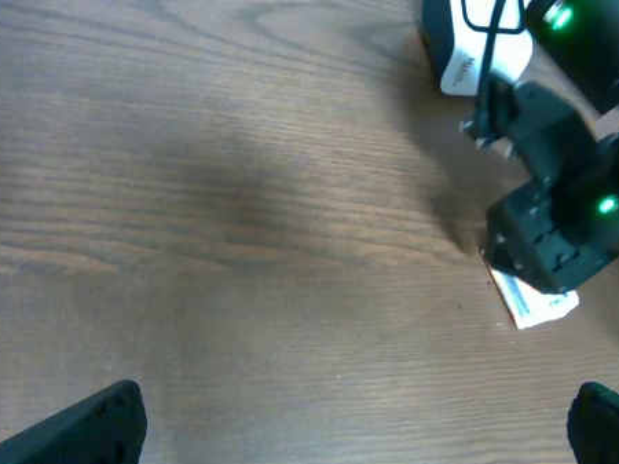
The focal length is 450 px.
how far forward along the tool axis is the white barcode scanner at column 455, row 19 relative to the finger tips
0.376 m
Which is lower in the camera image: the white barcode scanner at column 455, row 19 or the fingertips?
the fingertips
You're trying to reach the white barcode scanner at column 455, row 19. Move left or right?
right
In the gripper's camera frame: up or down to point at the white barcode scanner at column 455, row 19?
up
